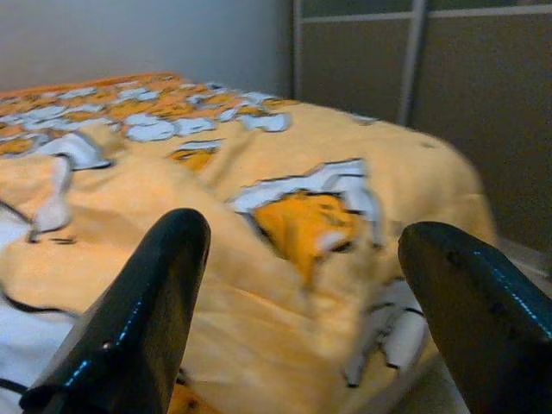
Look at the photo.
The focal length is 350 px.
* **proximity winner the surface at column 470, row 191 vs the surface at column 130, row 105:** surface at column 470, row 191
* **greater camera distance (the surface at column 397, row 164, the surface at column 47, row 133):** surface at column 47, row 133
* **deeper of the surface at column 272, row 218 and the surface at column 412, row 348:** surface at column 412, row 348
* **distance camera to the surface at column 392, row 231 (cm):** 46.6
* **the surface at column 130, row 105 distance from the surface at column 392, row 231 (cm):** 78.3
